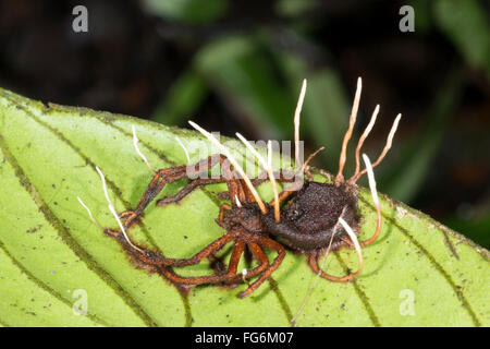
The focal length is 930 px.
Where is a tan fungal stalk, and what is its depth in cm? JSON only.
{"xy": [348, 133], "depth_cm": 10.2}
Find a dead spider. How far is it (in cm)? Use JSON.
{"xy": [266, 220], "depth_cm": 10.3}
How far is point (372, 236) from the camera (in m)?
0.10
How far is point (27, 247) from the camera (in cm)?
9.7
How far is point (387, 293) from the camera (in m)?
0.10
